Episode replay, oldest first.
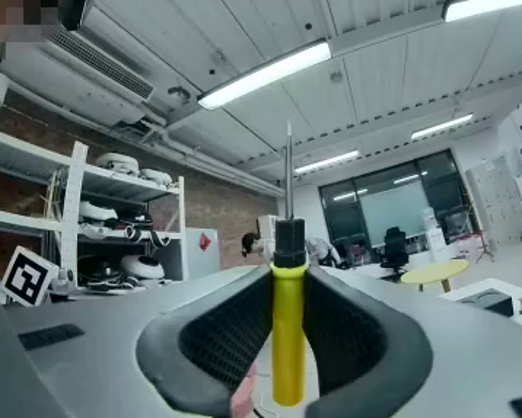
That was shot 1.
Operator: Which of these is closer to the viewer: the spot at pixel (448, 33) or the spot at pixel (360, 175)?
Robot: the spot at pixel (448, 33)
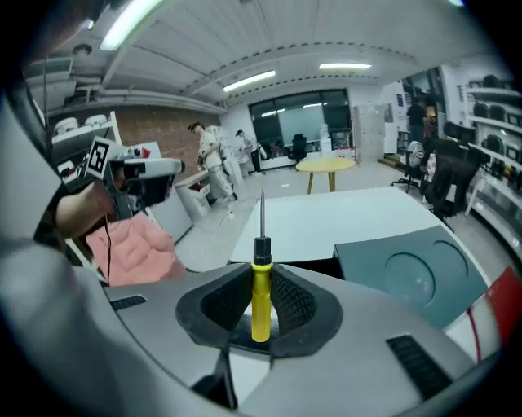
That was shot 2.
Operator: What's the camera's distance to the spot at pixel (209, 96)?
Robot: 9.5ft
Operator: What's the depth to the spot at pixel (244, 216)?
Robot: 6.6ft
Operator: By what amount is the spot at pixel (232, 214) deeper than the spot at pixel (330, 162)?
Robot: 3.0ft
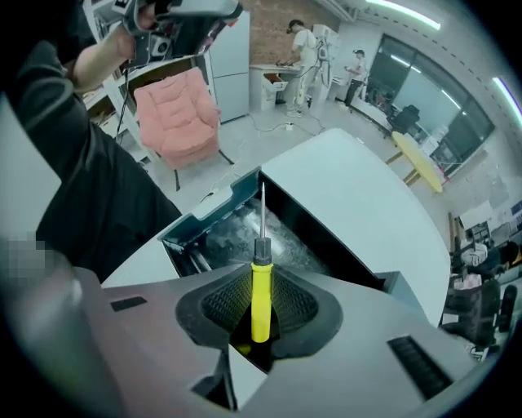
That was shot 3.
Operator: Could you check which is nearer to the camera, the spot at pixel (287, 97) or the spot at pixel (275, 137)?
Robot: the spot at pixel (275, 137)
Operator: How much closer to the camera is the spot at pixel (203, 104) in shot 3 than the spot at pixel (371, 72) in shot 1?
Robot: 4.2ft
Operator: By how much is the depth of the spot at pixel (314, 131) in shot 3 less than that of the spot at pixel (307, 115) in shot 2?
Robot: 6.5ft
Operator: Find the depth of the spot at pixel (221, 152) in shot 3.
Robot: 3.6ft
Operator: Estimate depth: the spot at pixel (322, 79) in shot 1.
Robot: 7.2ft
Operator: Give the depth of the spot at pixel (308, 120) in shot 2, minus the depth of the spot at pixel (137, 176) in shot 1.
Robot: 6.1ft
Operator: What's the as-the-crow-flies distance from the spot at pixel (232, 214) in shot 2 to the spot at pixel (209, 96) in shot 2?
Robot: 12.3ft
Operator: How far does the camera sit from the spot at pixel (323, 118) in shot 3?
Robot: 6.6ft
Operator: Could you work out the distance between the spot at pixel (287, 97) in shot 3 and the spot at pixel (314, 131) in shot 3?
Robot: 3.9ft
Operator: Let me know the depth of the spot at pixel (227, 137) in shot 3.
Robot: 5.0ft
